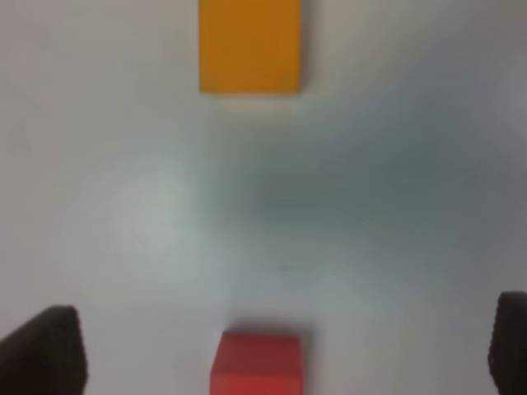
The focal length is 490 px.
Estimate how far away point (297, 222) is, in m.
0.229
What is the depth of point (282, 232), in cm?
23.0
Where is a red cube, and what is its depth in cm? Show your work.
Position in the image: (253, 364)
Edges: (213, 363), (301, 363)
Size in the image = 301 − 213 = 88 px
Real size ≈ 3.9 cm
Depth = focal length × real size ÷ size in the image = 490 × 3.9 ÷ 88 = 21.7 cm
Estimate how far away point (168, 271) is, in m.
0.233
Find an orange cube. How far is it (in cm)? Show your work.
Position in the image: (249, 37)
Edges: (200, 46), (300, 46)
Size in the image = 300 − 200 = 100 px
Real size ≈ 3.8 cm
Depth = focal length × real size ÷ size in the image = 490 × 3.8 ÷ 100 = 18.6 cm
